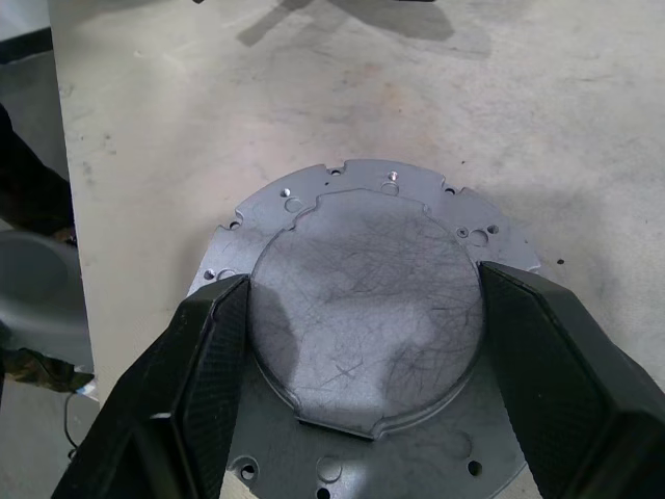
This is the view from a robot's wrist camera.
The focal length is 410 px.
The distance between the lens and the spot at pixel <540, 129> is 153mm.
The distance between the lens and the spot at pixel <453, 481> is 82mm.
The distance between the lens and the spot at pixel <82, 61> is 202mm.
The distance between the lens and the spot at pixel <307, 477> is 82mm.
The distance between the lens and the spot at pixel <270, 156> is 163mm.
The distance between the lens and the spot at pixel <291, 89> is 176mm.
